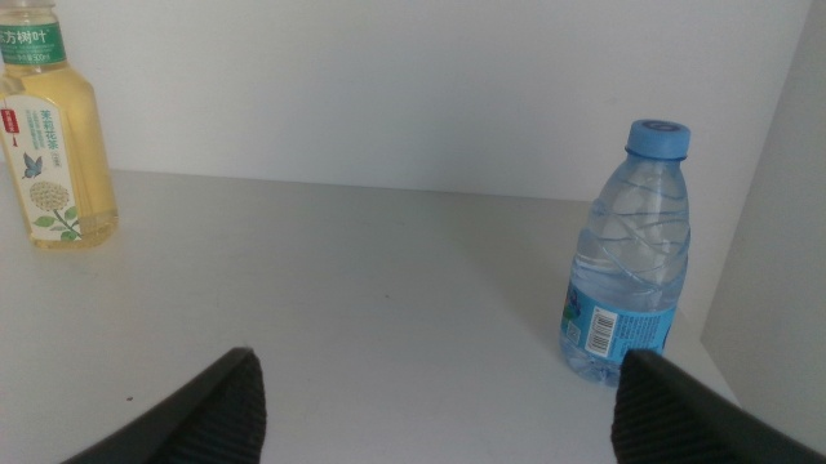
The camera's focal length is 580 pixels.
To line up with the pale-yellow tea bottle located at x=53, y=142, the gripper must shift left.
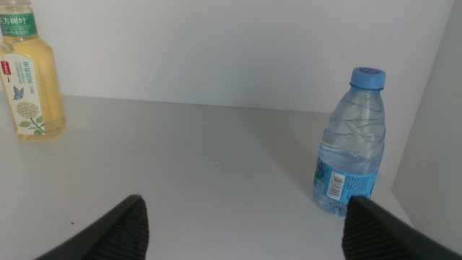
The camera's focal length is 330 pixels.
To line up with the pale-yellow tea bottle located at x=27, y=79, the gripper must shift left.
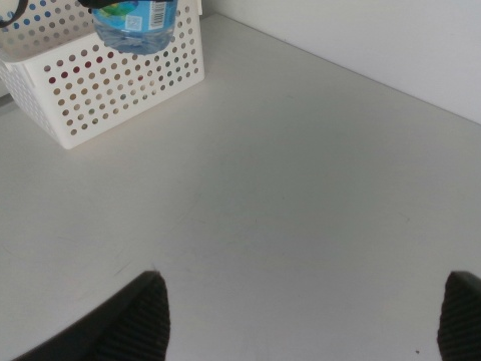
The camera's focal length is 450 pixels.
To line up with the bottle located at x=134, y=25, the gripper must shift left.
